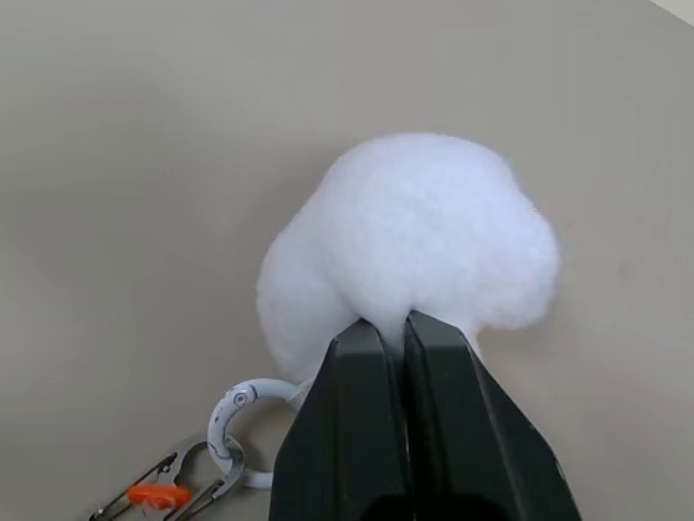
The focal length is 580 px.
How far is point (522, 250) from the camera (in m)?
0.107
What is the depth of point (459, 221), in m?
0.102
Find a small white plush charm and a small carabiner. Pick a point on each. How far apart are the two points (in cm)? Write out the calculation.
Small white plush charm: pixel (421, 220), depth ≈ 9.9 cm
Small carabiner: pixel (166, 470), depth ≈ 11.3 cm
Difference across the image ≈ 6.8 cm
Depth difference = 11.3 − 9.9 = 1.4 cm
Straight-line distance = √(difference across the image² + depth difference²) = √(6.8² + 1.4²) = 6.9 cm
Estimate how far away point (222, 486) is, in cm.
11.3
